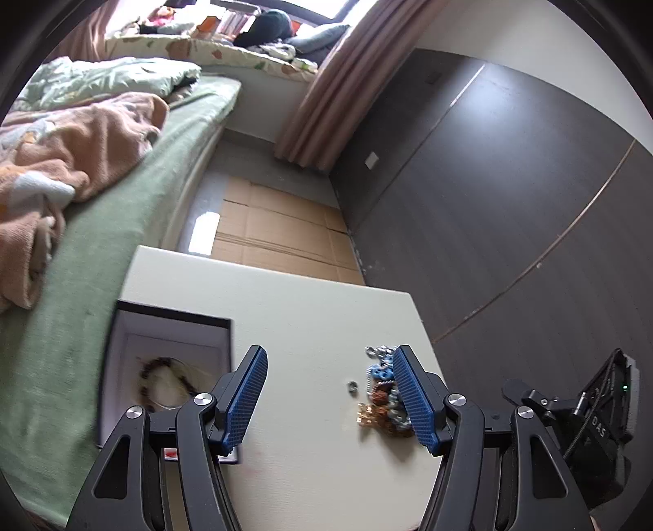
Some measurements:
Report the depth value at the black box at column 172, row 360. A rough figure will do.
The black box at column 172, row 360 sits about 7 in away.
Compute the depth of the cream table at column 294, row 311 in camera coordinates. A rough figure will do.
The camera is 12 in from the cream table at column 294, row 311.
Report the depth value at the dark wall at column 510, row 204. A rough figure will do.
It's roughly 22 in from the lens.
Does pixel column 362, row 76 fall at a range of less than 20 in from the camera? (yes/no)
No
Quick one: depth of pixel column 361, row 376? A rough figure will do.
Depth: 11 in.
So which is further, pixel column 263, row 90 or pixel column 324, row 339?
Pixel column 263, row 90 lies farther out.
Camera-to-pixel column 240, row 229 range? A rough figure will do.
The depth is 38 in.
